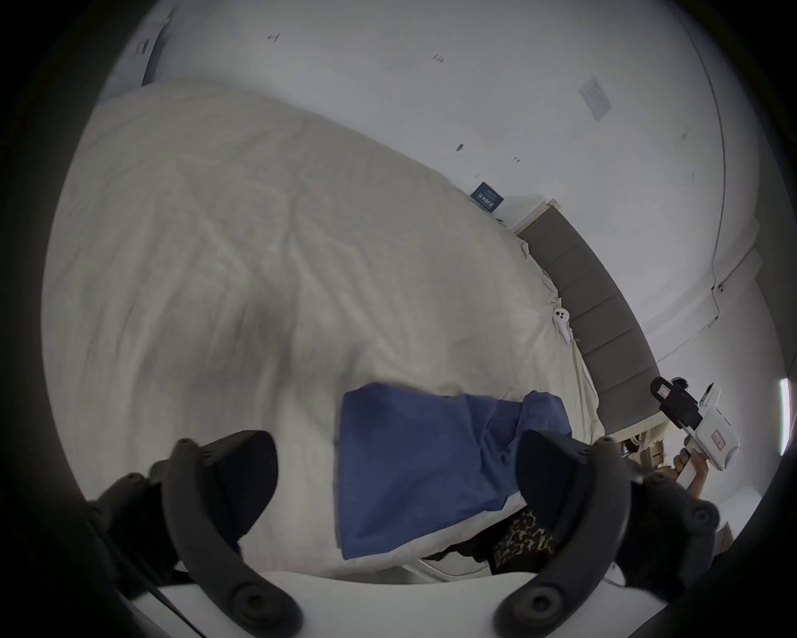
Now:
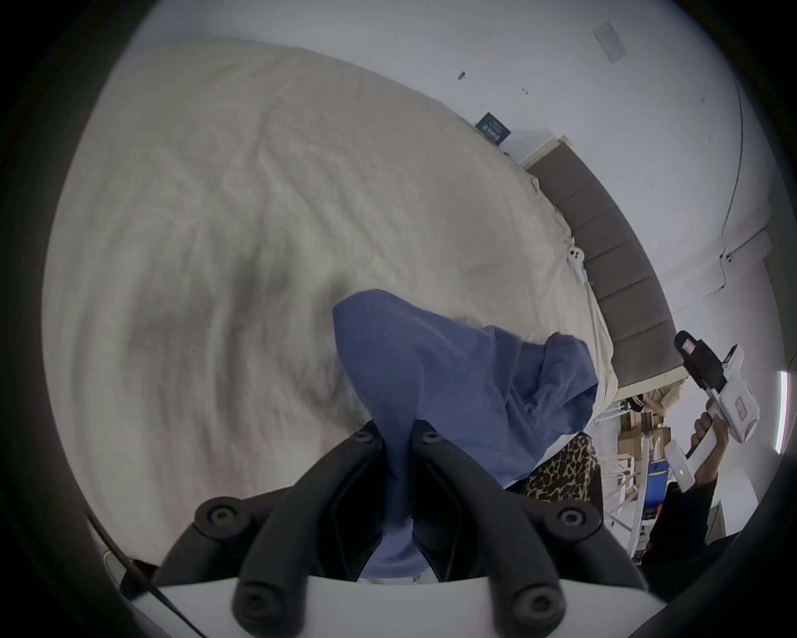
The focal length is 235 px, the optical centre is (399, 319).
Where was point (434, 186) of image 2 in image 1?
[428, 269]
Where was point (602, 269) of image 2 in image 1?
[587, 326]
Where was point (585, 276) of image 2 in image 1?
[571, 334]
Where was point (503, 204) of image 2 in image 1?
[490, 277]
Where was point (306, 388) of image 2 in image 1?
[327, 431]
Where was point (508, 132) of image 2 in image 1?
[501, 199]
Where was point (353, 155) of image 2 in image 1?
[363, 245]
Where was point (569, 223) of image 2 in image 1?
[556, 284]
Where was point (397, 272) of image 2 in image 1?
[395, 348]
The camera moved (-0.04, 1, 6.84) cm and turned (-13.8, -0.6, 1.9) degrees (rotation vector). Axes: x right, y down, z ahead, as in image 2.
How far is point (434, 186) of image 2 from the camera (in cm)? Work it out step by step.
Same point in image 1: (428, 269)
Lens distortion: too large to triangulate
Depth by eye: about 31.2 cm
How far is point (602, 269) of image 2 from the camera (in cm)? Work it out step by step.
Same point in image 1: (587, 326)
Lens distortion: too large to triangulate
Depth by eye: about 65.3 cm
